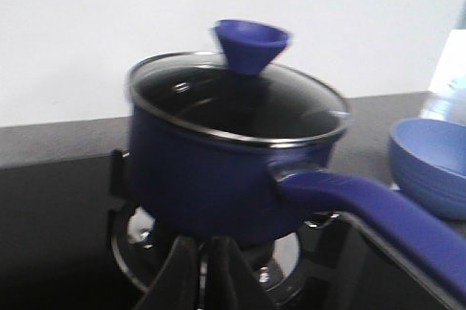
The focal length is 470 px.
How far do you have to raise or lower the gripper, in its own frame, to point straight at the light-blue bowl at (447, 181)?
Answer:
Shift 13.0 centimeters down.
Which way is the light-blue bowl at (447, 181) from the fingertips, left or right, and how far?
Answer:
Close to 23.9 centimeters right.
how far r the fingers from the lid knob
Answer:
21.8 centimeters, roughly.
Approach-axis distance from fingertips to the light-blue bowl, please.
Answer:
Still 31.9 centimeters.
